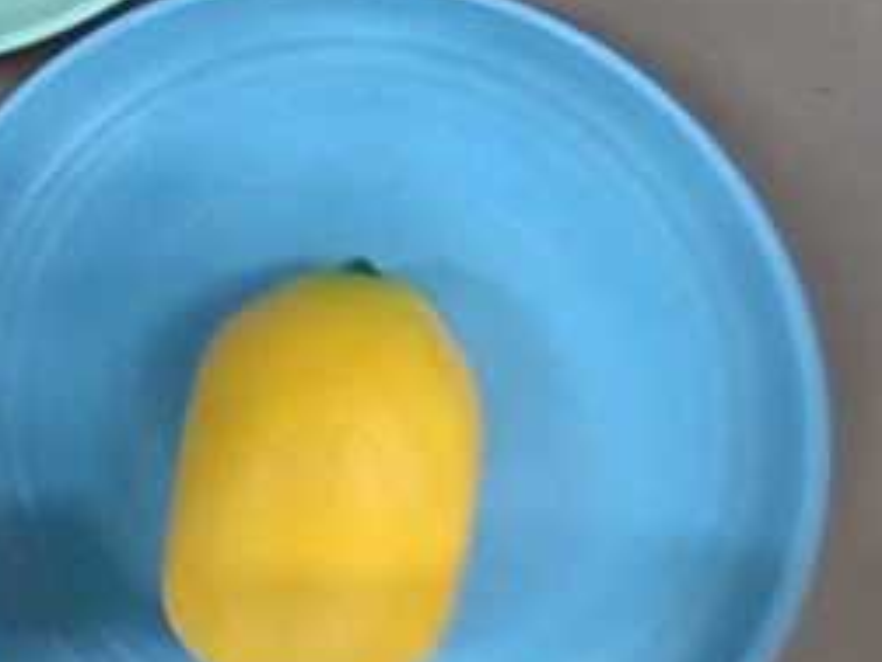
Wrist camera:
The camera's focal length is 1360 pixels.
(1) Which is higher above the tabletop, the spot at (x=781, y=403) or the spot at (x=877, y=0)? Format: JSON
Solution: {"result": "spot at (x=781, y=403)"}
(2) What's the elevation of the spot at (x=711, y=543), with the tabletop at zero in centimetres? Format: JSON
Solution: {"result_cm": 1.8}
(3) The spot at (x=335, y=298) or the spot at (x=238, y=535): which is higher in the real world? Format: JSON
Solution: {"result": "spot at (x=238, y=535)"}
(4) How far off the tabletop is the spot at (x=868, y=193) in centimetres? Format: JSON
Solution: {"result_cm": 0.0}
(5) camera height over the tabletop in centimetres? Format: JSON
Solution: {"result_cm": 29.6}
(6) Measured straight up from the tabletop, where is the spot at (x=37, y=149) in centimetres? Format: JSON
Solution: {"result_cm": 2.1}
